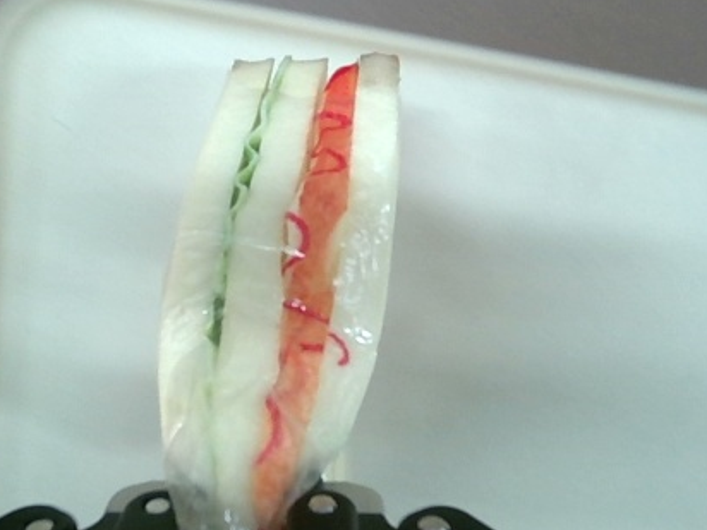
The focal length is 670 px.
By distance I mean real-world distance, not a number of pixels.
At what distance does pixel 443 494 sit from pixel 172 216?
16.0 centimetres

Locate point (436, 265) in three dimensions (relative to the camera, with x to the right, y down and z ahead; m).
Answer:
(0.032, 0.000, 0.258)

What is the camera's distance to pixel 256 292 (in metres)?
0.127

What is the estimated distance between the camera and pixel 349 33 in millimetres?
237

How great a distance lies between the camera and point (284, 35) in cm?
23.6

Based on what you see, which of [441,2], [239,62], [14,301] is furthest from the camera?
[14,301]

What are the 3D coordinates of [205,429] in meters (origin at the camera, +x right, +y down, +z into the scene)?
(-0.027, 0.029, 0.118)

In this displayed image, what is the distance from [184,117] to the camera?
0.241 m

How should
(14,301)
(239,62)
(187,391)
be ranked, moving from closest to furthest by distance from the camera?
(187,391) → (239,62) → (14,301)

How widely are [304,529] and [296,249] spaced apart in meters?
0.051

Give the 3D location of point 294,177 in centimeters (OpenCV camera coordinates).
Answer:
(-1.3, -1.9, 14.1)

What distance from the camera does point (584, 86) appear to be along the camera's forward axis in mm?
245

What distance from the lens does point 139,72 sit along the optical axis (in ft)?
0.776

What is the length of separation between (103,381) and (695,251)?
0.239m

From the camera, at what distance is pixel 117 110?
240mm

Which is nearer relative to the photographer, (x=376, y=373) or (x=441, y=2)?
(x=441, y=2)

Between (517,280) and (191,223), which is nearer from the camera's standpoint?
(191,223)

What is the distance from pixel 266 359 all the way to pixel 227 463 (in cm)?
1.9

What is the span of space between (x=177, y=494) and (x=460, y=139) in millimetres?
172

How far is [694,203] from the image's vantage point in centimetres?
25.7

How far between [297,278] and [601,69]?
6.72 inches

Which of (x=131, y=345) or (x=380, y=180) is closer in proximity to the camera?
(x=380, y=180)

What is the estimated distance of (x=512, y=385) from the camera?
27.3 centimetres
